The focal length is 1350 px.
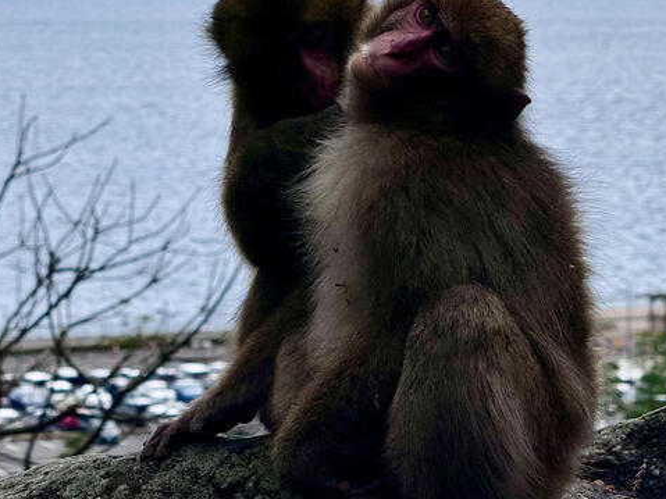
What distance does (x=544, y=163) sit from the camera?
362 centimetres

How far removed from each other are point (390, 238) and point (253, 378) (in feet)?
2.71

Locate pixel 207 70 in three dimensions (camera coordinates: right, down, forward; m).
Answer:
(-0.41, -0.59, 4.40)

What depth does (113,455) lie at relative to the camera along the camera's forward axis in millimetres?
4096

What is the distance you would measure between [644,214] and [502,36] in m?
63.3

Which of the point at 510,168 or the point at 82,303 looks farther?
the point at 82,303

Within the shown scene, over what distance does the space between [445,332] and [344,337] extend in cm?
35

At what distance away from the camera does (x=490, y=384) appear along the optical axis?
317 centimetres

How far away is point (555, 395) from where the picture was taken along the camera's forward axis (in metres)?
3.44

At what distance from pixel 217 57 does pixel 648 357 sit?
28.7 feet

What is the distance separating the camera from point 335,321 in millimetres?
3534

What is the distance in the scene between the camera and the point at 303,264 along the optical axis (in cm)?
393

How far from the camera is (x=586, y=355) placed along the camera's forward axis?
3.63 metres

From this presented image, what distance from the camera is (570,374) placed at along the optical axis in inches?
137

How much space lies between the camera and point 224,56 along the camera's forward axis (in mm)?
4180

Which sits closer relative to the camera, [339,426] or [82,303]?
[339,426]

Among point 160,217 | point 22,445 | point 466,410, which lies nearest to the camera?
point 466,410

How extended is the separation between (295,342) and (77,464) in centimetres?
80

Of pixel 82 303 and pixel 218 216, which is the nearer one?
pixel 218 216

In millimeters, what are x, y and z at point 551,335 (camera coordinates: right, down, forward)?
(557, 220, 3465)

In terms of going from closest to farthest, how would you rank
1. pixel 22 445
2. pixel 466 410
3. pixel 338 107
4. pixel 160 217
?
pixel 466 410, pixel 338 107, pixel 22 445, pixel 160 217

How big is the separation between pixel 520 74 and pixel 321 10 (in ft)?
2.20

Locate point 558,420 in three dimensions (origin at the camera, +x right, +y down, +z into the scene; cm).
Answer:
(58, 44, 348)
